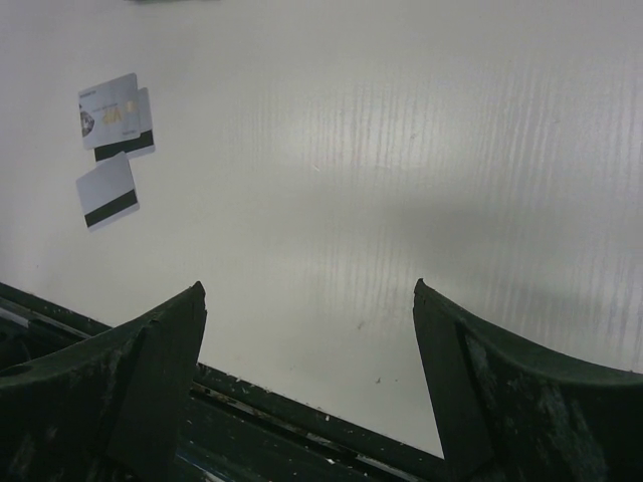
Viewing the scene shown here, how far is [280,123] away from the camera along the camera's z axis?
0.26 metres

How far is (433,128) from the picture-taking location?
213mm

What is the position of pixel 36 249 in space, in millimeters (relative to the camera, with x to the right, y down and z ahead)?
(-324, 7, 439)

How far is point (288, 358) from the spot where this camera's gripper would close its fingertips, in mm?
146

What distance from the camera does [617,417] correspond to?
0.05 m

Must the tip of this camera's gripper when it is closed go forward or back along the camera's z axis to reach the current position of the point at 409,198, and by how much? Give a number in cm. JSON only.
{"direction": "forward", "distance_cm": 7.5}

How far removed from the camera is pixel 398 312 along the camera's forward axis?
0.770 feet

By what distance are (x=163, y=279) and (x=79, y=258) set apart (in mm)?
128

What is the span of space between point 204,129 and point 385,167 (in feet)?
0.48

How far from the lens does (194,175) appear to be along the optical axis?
30.5 centimetres

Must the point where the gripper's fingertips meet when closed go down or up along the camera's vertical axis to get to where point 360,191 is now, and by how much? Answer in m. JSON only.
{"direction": "up", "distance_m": 0.051}

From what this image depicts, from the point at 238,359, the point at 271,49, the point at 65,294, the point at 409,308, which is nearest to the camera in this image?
the point at 409,308

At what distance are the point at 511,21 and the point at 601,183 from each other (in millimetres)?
88

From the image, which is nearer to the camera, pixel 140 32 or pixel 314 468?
pixel 314 468

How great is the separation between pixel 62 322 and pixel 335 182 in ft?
1.22

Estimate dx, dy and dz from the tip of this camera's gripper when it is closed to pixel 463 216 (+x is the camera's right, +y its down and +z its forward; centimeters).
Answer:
(8.1, -3.4, 6.1)

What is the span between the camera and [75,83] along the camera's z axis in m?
0.37

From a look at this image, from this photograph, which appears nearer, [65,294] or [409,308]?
[409,308]

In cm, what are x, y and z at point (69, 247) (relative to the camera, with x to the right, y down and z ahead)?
(-26.4, 0.5, 40.5)

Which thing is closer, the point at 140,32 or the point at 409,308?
the point at 409,308

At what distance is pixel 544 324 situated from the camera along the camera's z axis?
197 mm

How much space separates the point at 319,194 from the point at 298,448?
0.18 m

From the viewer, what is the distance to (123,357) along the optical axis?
0.09 meters

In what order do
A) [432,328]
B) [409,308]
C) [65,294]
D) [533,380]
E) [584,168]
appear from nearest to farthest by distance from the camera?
[533,380] → [432,328] → [584,168] → [409,308] → [65,294]

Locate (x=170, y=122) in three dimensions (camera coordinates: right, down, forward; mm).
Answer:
(-122, -96, 312)

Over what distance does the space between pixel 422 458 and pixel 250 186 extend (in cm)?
20.9

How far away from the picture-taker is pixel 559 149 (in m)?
0.19
